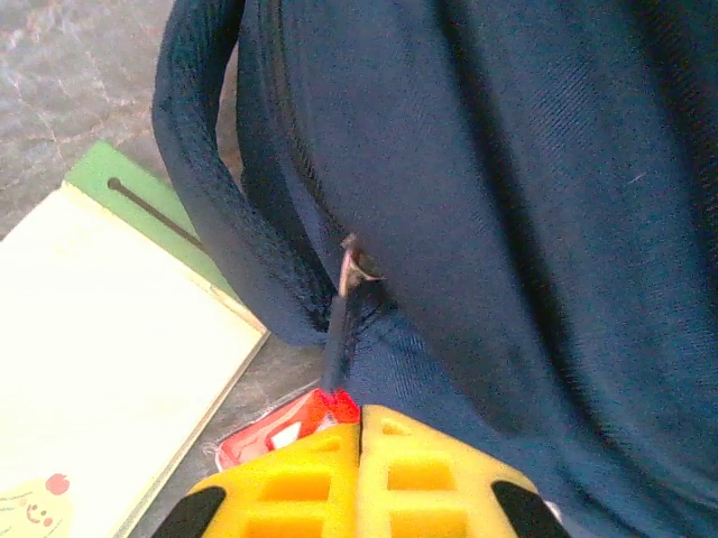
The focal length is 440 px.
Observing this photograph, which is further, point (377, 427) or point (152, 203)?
point (152, 203)

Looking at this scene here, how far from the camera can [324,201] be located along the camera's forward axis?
0.351 feet

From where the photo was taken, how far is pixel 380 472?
0.222ft

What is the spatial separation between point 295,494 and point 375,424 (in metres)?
0.020

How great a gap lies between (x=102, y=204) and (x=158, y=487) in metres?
0.099

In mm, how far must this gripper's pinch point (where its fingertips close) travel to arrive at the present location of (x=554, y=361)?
52

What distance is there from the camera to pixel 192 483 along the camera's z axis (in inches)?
6.22

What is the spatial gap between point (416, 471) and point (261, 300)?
0.068 metres

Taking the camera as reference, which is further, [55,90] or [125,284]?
[55,90]

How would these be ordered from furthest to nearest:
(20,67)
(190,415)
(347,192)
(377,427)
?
(20,67), (190,415), (347,192), (377,427)

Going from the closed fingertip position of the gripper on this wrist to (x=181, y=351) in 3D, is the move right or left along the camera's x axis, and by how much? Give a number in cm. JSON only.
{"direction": "left", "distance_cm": 6.0}

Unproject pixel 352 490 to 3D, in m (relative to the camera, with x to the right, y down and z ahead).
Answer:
(0.000, 0.032, 0.063)

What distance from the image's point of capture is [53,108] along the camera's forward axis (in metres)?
0.177

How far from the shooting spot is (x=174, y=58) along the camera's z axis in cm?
11.5

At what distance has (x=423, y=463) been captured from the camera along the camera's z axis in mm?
71

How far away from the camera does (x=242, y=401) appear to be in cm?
16.5

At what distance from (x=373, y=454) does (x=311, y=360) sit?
102mm

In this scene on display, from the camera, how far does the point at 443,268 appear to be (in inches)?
4.09

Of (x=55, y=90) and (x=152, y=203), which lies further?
(x=55, y=90)

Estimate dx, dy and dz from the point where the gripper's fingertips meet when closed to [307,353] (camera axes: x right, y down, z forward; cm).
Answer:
(-1.9, -0.2, 7.8)

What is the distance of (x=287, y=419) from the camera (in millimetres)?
162

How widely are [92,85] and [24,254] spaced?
0.258 feet

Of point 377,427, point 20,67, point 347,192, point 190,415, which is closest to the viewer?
point 377,427

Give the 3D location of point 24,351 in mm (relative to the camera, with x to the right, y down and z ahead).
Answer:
(-106, 26, 141)

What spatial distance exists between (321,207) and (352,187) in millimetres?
11

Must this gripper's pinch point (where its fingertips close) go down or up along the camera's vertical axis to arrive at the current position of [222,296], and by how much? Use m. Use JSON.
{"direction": "up", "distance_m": 0.025}

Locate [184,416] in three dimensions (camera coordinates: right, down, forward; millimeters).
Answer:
(-56, 48, 145)
